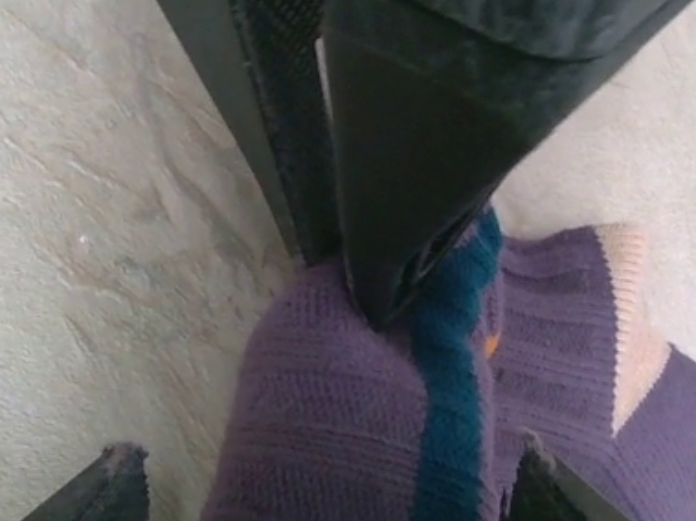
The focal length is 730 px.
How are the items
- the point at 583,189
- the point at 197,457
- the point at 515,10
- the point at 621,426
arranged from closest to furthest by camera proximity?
the point at 515,10, the point at 197,457, the point at 621,426, the point at 583,189

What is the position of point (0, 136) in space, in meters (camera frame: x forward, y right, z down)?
(0.122, -0.060, -0.021)

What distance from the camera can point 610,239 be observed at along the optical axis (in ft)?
0.531

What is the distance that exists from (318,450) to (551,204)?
11.3 cm

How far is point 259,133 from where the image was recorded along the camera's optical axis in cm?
8.8

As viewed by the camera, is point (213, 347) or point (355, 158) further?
point (213, 347)

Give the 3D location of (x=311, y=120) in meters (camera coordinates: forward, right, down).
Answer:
(0.089, -0.005, -0.017)

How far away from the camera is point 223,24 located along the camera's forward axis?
0.073m

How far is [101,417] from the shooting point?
11.9 centimetres

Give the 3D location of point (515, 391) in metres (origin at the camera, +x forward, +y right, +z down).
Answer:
(0.150, 0.034, 0.027)

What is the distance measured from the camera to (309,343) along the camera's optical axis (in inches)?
4.26

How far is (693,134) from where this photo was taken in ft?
0.752

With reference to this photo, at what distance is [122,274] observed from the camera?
0.127 m

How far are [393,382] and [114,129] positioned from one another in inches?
2.79

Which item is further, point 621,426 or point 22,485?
point 621,426

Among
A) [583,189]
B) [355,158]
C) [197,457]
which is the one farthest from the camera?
[583,189]

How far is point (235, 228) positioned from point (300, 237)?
0.032 metres

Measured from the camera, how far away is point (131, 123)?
13.5 centimetres

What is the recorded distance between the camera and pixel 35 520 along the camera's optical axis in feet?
0.240

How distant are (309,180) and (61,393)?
0.056 meters

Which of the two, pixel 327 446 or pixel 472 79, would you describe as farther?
pixel 327 446

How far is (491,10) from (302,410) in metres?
0.069

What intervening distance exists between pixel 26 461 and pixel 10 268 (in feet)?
0.102
